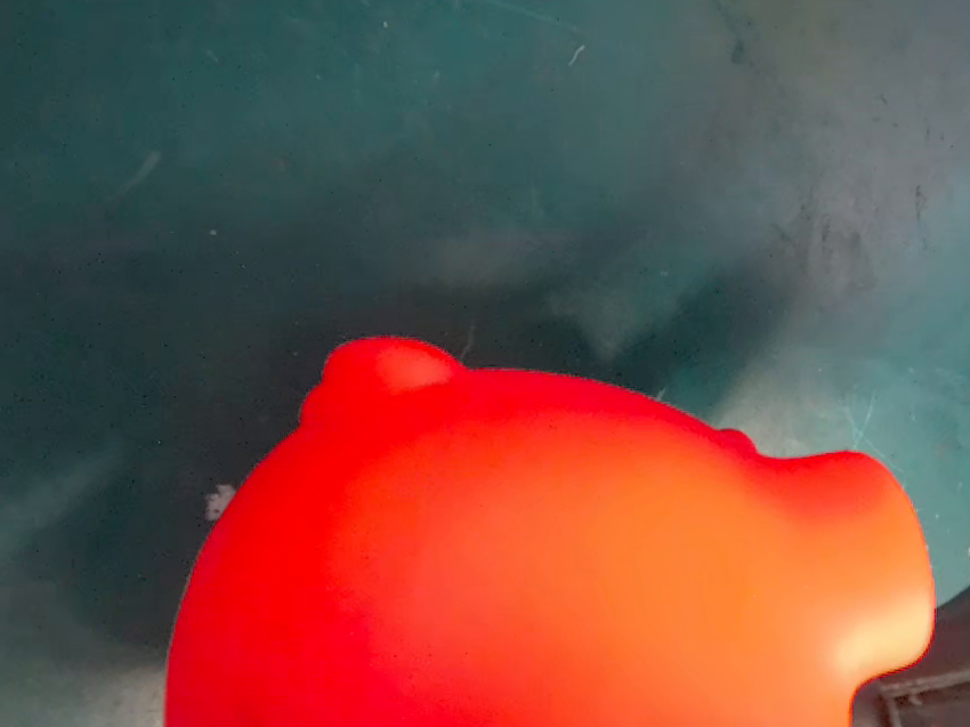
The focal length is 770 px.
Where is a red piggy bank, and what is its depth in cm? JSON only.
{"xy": [536, 628], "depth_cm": 9.0}
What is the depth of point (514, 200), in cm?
16.2
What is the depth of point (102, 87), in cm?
12.9
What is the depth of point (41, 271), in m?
0.130
